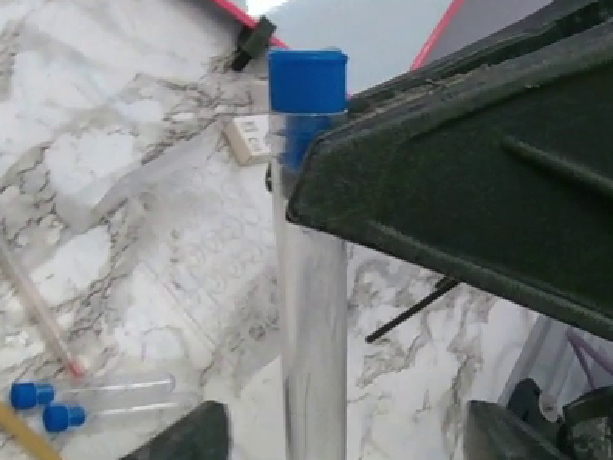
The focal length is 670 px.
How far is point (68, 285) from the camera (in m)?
0.36
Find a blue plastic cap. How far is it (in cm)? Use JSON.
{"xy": [305, 72], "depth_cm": 10.5}
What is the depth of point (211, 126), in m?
0.47
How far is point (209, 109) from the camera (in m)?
0.48
